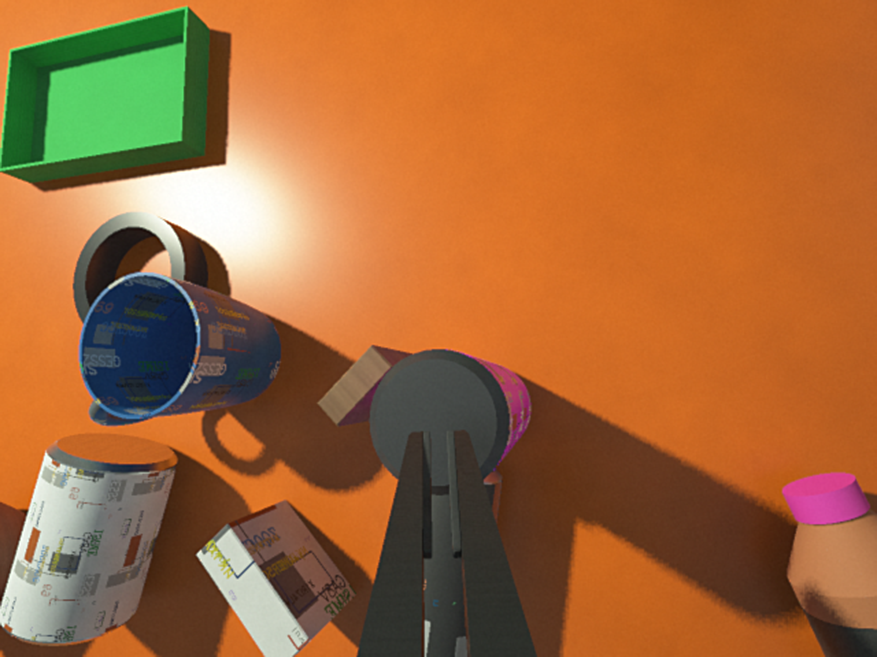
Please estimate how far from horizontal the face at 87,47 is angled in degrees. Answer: 90
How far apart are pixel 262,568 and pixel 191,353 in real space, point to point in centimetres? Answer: 17
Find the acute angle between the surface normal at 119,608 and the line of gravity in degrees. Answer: 88
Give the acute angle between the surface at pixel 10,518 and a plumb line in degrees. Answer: 31
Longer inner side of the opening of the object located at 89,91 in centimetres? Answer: 17
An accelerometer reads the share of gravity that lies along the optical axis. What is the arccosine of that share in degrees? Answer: 16
